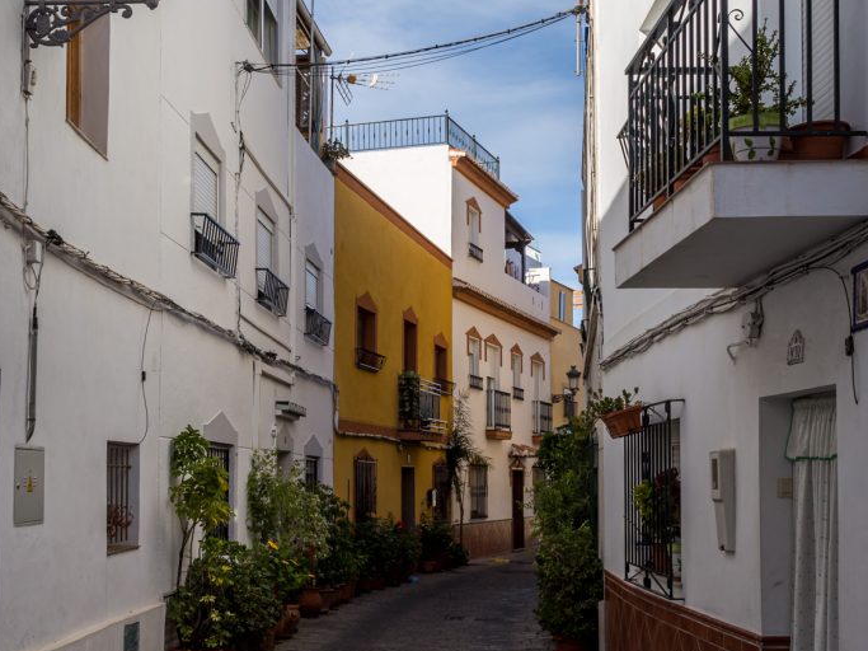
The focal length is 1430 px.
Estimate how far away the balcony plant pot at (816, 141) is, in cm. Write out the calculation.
Endpoints: (788, 140), (850, 138)
Actual span ≈ 26.4 cm
Span in pixels = √((850 − 788)² + (140 − 138)²) = 62 px
Distance = focal length × actual span / span in pixels = 1430 × 26.4 / 62 = 608.9 cm
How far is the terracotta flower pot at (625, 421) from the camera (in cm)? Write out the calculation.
Endpoints: (601, 422), (643, 408)
Actual span ≈ 32.2 cm
Span in pixels = √((643 − 601)² + (422 − 408)²) = 44 px
Distance = focal length × actual span / span in pixels = 1430 × 32.2 / 44 = 1046.5 cm
